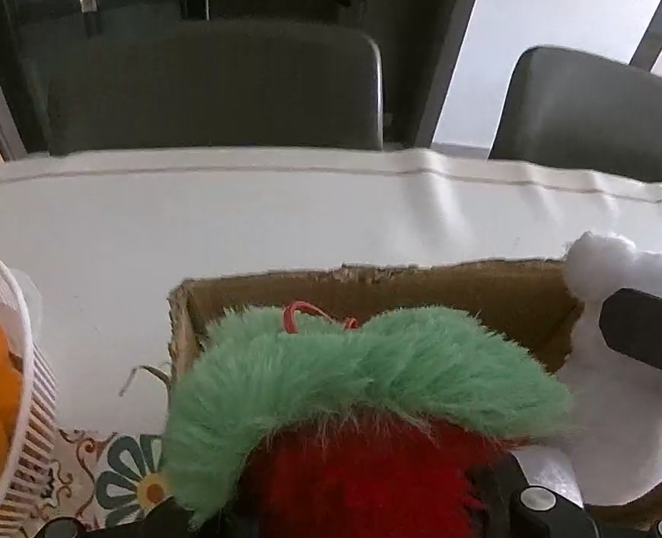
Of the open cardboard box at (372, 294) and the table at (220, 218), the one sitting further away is the table.
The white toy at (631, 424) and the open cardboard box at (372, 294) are 5 inches apart.
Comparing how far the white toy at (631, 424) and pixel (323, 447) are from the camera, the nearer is pixel (323, 447).
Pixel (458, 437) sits 3 inches from the camera.
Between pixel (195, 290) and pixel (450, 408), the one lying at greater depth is pixel (195, 290).
